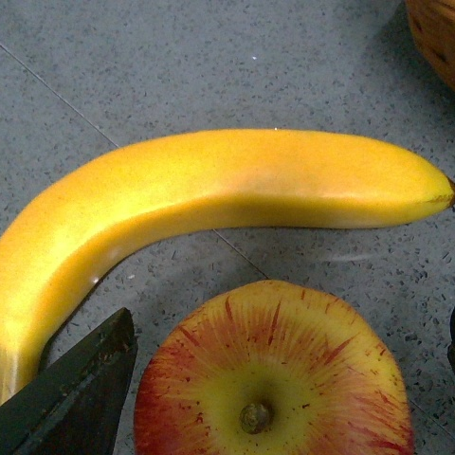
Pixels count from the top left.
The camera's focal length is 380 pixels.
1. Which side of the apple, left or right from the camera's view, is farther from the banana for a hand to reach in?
right
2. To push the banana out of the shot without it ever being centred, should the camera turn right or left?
right
